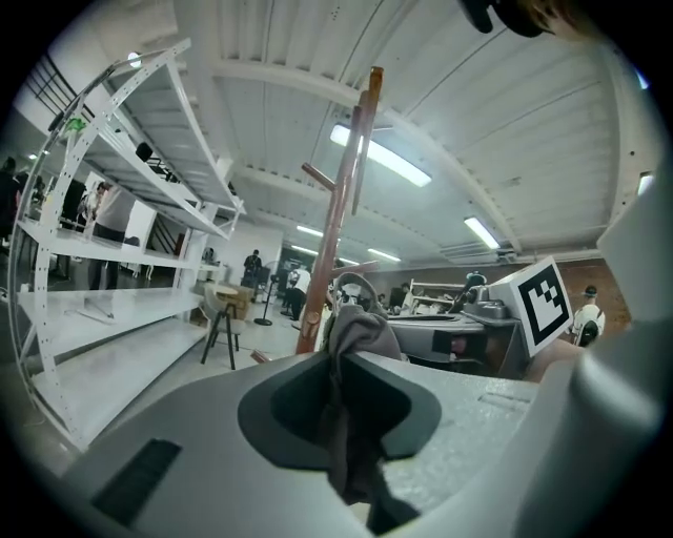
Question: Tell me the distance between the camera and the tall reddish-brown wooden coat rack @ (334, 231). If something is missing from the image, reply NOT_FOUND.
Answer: 0.9 feet

